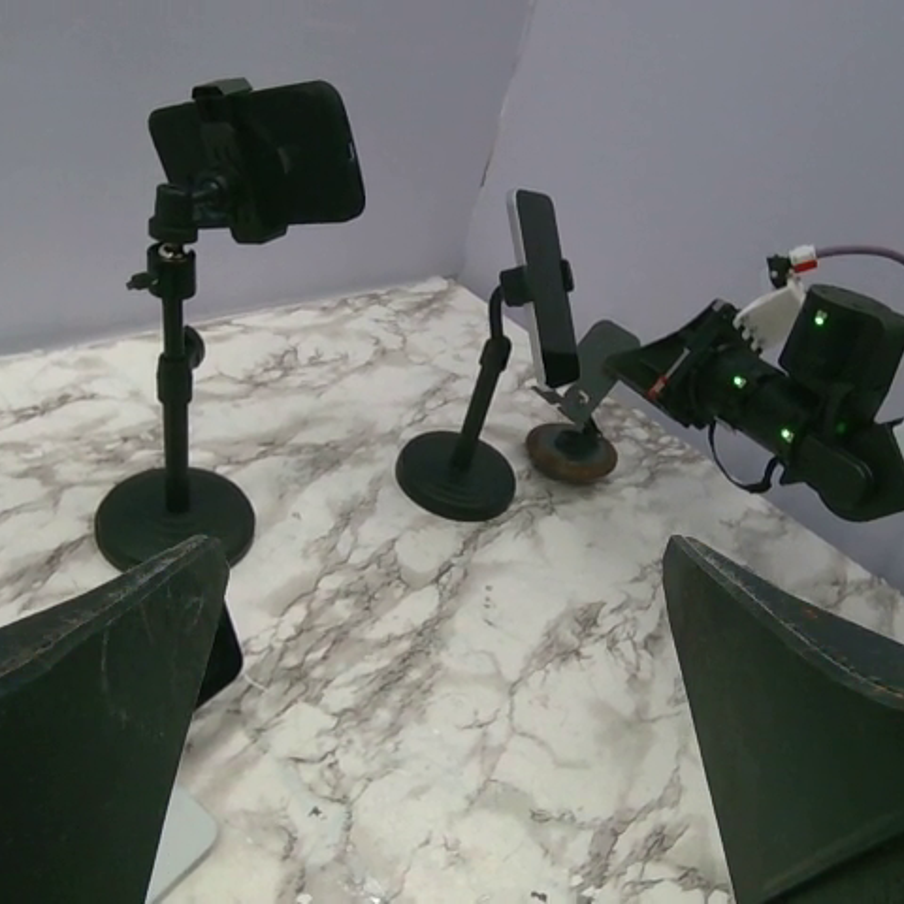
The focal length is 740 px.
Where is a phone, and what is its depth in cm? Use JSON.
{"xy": [532, 211], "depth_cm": 53.5}
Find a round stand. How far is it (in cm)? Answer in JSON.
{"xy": [477, 490], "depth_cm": 66.6}
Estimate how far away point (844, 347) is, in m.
0.488
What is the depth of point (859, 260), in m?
0.715
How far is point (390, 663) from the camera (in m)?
0.515
